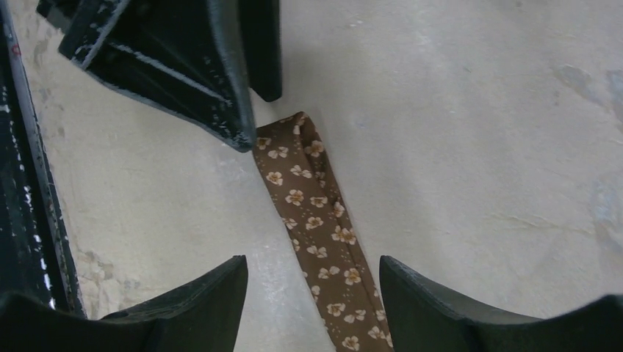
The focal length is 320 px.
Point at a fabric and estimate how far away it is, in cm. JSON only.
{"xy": [289, 150], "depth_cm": 19.0}
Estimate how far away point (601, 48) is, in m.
0.195
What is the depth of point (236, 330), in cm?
12.2
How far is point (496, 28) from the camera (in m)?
0.205
